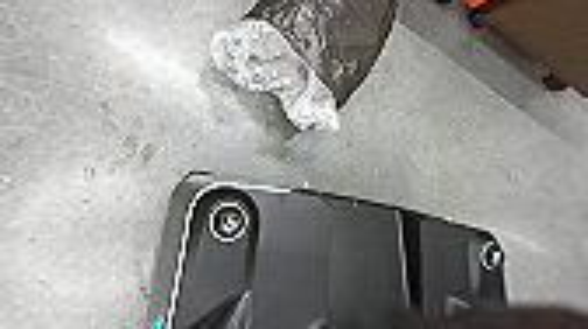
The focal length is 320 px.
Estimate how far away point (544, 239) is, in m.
1.23
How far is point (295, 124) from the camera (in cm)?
67.7
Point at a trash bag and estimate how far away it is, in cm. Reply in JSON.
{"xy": [295, 54], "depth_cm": 61.4}
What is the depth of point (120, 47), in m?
0.70
